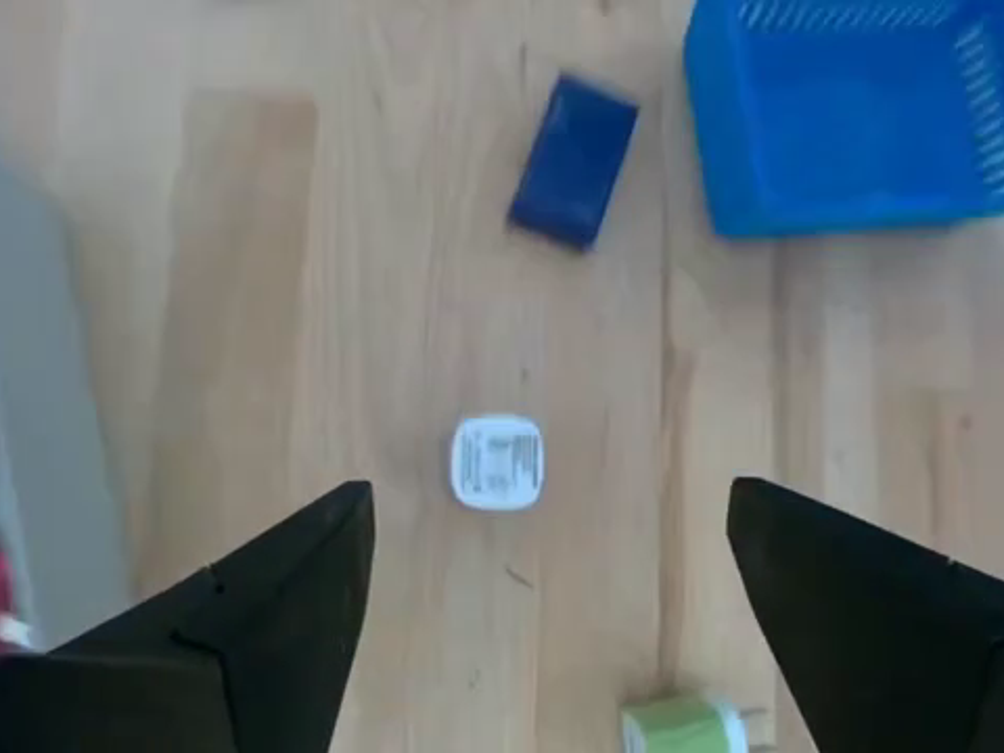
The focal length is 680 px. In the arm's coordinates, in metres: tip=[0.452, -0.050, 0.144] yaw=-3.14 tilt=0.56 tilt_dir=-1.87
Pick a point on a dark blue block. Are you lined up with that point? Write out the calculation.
Dark blue block: at (561, 197)
Going straight down, the gripper lands at: (443, 504)
Error right in the picture ≈ 0.041 m
Error up in the picture ≈ 0.113 m
Picture right, in the arm's axes = (cos(yaw), sin(yaw)) = (cos(-3.14), sin(-3.14)) = (-1.000, -0.002)
Picture up, in the arm's axes = (-sin(yaw), cos(yaw)) = (0.002, -1.000)
Move = error right × picture right + error up × picture up = 0.041 × (-1.000, -0.002) + 0.113 × (0.002, -1.000) = (-0.041, -0.113) m
New position = tip + move = (0.452, -0.050) + (-0.041, -0.113) = (0.411, -0.163) m
Length of the move = √((-0.041)² + (-0.113)²) = 0.120 m
Lined up (within 0.02 m)? 0.120 ≥ 0.02, so no
